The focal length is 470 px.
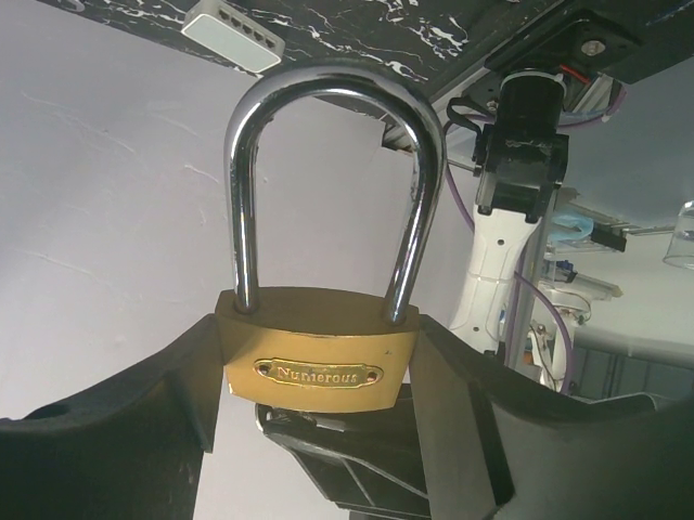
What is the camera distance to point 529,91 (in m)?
0.47

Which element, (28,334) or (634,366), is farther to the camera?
(634,366)

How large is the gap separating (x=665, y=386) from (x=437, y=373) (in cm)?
274.4

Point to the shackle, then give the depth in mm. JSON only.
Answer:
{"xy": [335, 79], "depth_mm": 93}

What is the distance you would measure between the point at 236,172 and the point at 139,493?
67 millimetres

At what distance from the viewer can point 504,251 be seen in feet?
1.64

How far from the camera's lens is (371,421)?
200mm

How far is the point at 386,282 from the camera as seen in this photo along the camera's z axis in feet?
2.59

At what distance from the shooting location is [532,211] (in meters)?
0.47

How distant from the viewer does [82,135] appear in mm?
649

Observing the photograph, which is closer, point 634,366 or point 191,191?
point 191,191

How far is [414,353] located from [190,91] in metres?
0.68

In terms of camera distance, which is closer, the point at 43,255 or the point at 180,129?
the point at 43,255

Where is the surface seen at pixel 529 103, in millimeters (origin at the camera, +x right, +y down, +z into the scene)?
(180, -155, 472)

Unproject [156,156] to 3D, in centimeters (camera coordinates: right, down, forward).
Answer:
(-28.1, -15.3, 68.1)

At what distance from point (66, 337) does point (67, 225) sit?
15.6 cm

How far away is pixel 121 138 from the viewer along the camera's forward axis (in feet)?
2.19

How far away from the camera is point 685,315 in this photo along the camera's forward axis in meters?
2.29
